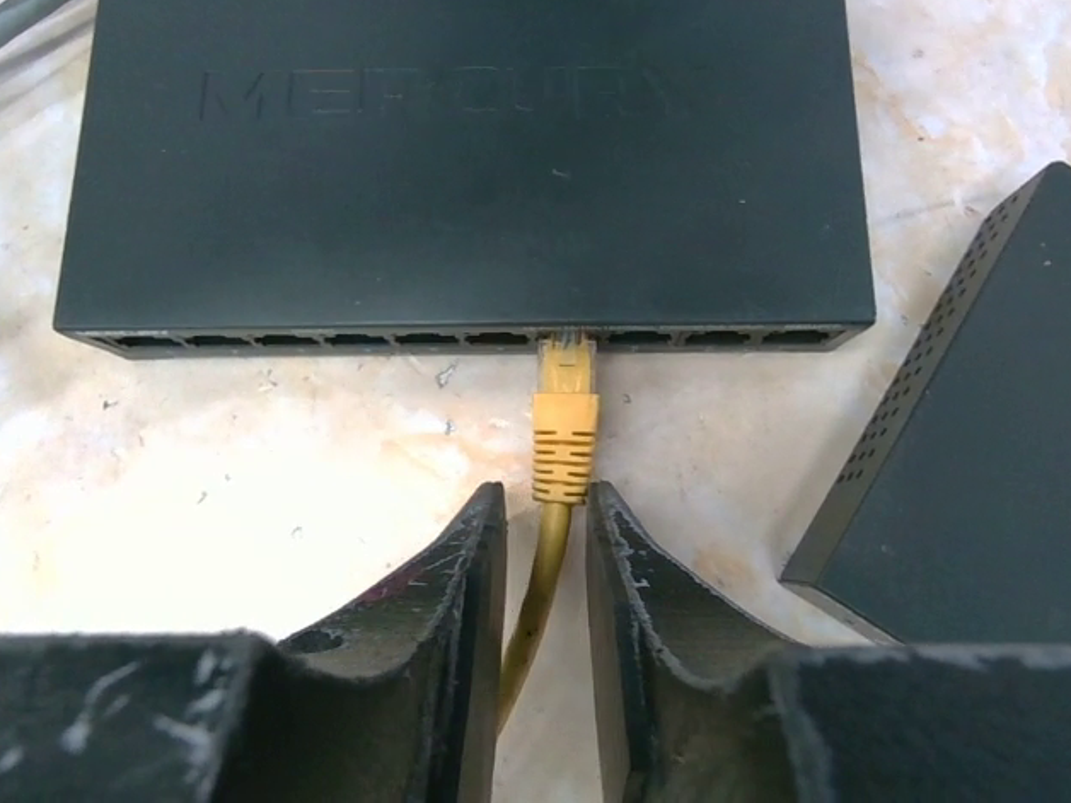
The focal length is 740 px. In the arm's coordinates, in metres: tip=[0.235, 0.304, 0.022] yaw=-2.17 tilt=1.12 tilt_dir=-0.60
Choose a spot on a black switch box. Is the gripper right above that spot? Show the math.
Black switch box: pixel (1058, 508)
Going straight down, the gripper lands at: (548, 500)
Offset right in the image ≈ 0.092 m
Offset up in the image ≈ -0.004 m
Image right, in the arm's axes = (cos(yaw), sin(yaw)) = (cos(-2.17), sin(-2.17)) = (-0.564, -0.826)
Image up, in the arm's axes = (-sin(yaw), cos(yaw)) = (0.826, -0.564)
Move = offset right · image right + offset up · image up = 0.092 · (-0.564, -0.826) + (-0.004) · (0.826, -0.564) = (-0.055, -0.074) m
Target = tip + move = (0.235, 0.304) + (-0.055, -0.074) = (0.180, 0.230) m
Length of the move = √((-0.055)² + (-0.074)²) = 0.092 m
Lined up (within 0.02 m)? 0.092 ≥ 0.02, so no
